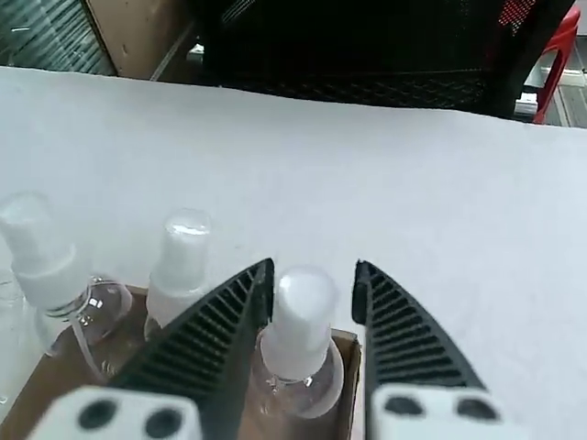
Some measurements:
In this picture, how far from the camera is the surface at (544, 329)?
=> 281mm.
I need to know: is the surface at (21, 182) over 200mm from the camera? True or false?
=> True.
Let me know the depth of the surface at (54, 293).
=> 180mm.
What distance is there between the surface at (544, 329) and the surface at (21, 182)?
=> 421mm.
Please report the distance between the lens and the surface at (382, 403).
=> 76mm.
